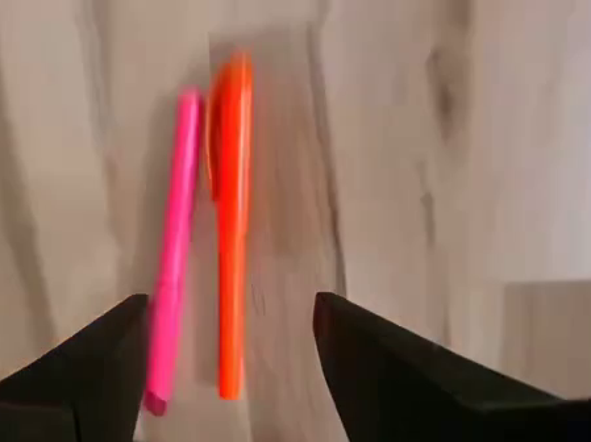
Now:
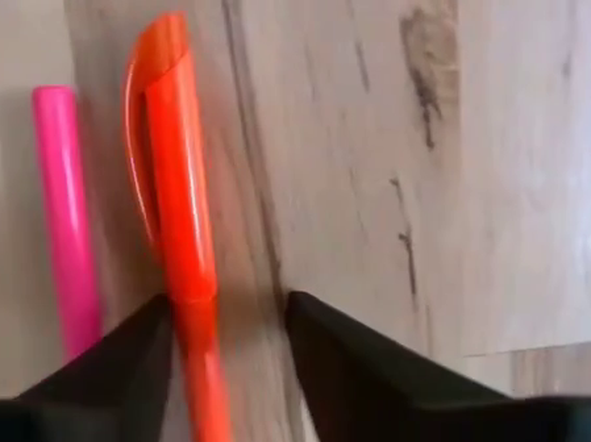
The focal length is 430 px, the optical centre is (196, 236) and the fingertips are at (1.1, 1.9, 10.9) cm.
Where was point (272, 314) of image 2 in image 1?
[328, 238]
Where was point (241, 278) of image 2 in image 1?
[309, 216]
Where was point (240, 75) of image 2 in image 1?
[317, 95]
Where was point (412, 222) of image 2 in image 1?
[432, 192]
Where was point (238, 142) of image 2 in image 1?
[314, 135]
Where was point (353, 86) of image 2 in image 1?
[391, 101]
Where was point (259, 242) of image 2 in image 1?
[324, 197]
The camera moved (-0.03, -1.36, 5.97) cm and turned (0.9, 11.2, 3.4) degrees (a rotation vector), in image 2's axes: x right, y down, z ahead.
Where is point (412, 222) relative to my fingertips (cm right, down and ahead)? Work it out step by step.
Same point in image 1: (432, 192)
Lens distortion: small
Without the rotation = (432, 192) rotated by (-0.9, -11.2, -3.4) degrees = (329, 192)
Parallax in x = 329 − 412 = -83 px
Pixels from centre = 329 − 196 = 133 px
Depth = (focal length × move right − pixels from centre × move ahead) ÷ parallax = (430 × (-0.03) − 133 × 5.97) ÷ (-83) = (-12.9 − 794.01) ÷ (-83) = -806.91 ÷ (-83) = 9.7 cm
Right of the camera = (x − centre x) × depth ÷ focal length = (412 − 196) × 9.7 ÷ 430 = 4.9 cm
Down from the camera = (y − centre y) × depth ÷ focal length = (222 − 236) × 9.7 ÷ 430 = -0.3 cm
Offset = (right, down, depth) − fingertips = (4.9, -0.3, 9.7) − (1.1, 1.9, 10.9) = (3.8, -2.2, -1.2) cm
Between the fingers? no
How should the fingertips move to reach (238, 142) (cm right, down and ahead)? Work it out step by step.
Same point in image 1: (314, 135)
Lens distortion: small
Without the rotation = (314, 135) rotated by (-0.9, -11.2, -3.4) degrees = (221, 141)
Parallax in x = 221 − 238 = -17 px
Pixels from centre = 221 − 196 = 25 px
Depth = (focal length × move right − pixels from centre × move ahead) ÷ parallax = (430 × (-0.03) − 25 × 5.97) ÷ (-17) = (-12.9 − 149.25) ÷ (-17) = -162.15 ÷ (-17) = 9.5 cm
Right of the camera = (x − centre x) × depth ÷ focal length = (238 − 196) × 9.5 ÷ 430 = 0.9 cm
Down from the camera = (y − centre y) × depth ÷ focal length = (142 − 236) × 9.5 ÷ 430 = -2.1 cm
Offset = (right, down, depth) − fingertips = (0.9, -2.1, 9.5) − (1.1, 1.9, 10.9) = (-0.2, -4.0, -1.4) cm
Between the fingers? no
